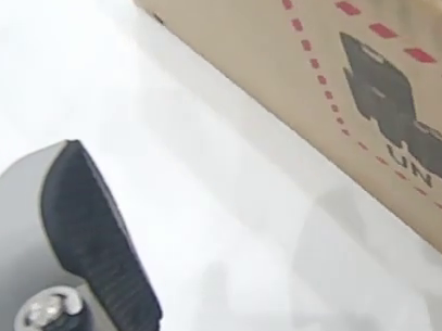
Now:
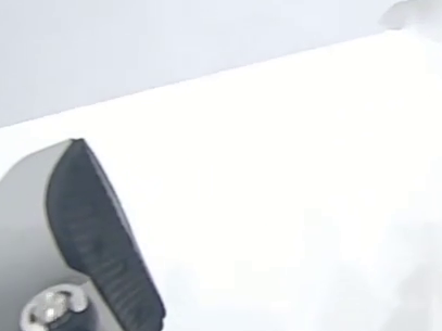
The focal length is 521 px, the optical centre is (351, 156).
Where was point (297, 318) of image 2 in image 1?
[19, 57]
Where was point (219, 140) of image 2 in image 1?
out of view
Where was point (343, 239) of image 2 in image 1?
out of view
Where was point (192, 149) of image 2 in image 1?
out of view
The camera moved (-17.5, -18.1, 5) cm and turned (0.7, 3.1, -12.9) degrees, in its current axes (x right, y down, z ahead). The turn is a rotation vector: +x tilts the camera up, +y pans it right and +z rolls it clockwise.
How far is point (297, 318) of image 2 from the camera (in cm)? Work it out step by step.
In image 1: (19, 57)
Lens distortion: too large to triangulate
Estimated depth ≈ 25.0 cm
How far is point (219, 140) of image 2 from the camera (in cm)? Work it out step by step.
In image 1: out of view, so can't triangulate
Estimated depth ≈ 29.1 cm
